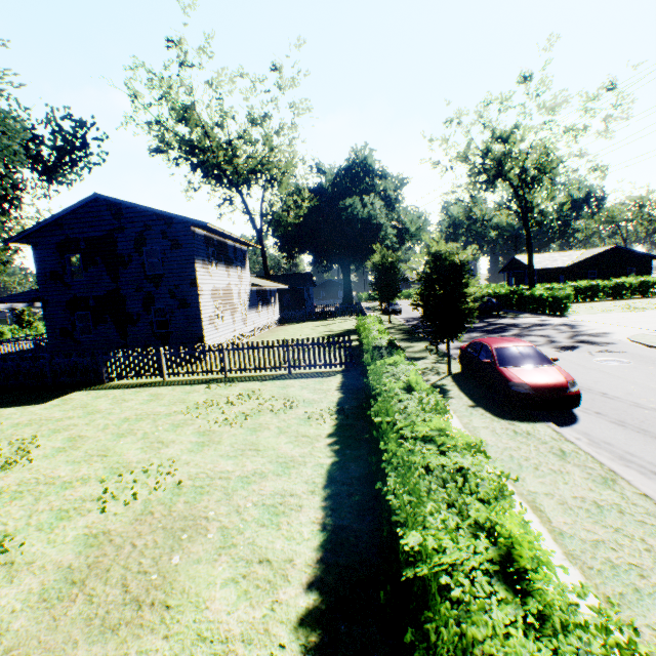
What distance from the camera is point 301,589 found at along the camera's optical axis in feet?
13.8

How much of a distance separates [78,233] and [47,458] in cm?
1636

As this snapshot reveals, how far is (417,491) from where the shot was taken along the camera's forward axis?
322cm

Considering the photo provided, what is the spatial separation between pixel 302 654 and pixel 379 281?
29.5 m

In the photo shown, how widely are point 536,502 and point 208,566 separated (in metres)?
5.14

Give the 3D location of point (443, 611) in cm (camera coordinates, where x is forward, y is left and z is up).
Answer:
(208, -73, -179)

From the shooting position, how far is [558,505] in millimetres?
5191

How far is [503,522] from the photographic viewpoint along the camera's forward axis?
2.69m

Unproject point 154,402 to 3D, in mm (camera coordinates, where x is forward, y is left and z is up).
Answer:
(12648, 6700, -2866)

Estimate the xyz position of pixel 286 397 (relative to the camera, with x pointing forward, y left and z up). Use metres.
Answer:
(12.01, 1.52, -2.53)

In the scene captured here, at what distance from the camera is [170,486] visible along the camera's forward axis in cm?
679

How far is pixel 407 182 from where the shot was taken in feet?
206

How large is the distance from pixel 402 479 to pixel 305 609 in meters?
2.18

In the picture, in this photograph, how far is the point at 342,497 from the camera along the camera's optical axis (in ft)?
19.6

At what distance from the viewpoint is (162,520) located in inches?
226

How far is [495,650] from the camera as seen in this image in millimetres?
1884

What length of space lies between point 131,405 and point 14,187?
26784mm

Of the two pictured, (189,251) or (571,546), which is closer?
(571,546)

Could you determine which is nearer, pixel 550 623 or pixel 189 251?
pixel 550 623

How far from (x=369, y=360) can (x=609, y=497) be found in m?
5.46

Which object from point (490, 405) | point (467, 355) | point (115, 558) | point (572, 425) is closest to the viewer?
point (115, 558)

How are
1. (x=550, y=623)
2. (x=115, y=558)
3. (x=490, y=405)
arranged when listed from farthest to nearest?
1. (x=490, y=405)
2. (x=115, y=558)
3. (x=550, y=623)

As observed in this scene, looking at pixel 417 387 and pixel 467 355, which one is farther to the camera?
pixel 467 355
